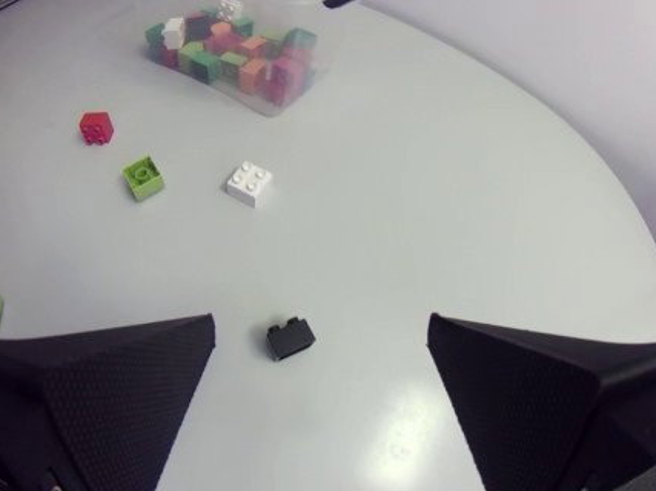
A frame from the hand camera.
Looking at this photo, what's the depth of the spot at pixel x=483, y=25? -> 50.7 centimetres, roughly.
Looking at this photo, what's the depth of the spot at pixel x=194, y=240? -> 29.8 centimetres, roughly.
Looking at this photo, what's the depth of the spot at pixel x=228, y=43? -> 30.7 centimetres, roughly.
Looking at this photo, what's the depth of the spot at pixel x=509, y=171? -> 42.1 centimetres, roughly.
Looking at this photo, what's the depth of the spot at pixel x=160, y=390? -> 6.9 centimetres, roughly.
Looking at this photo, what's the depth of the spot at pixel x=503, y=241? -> 36.4 centimetres, roughly.
